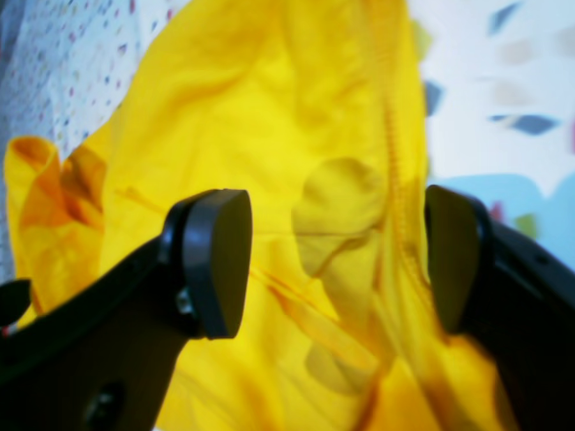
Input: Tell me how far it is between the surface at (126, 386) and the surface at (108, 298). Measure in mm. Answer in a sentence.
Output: In the real scene, the surface at (126, 386) and the surface at (108, 298) are separated by 17 mm, point to point.
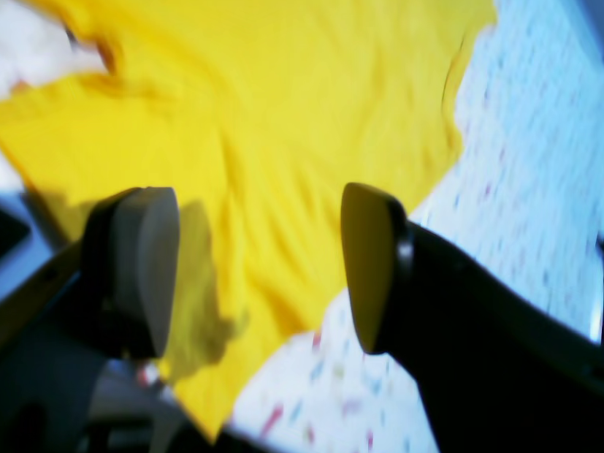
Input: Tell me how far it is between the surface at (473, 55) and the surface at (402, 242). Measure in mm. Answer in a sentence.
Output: In the real scene, the surface at (473, 55) and the surface at (402, 242) are separated by 442 mm, point to point.
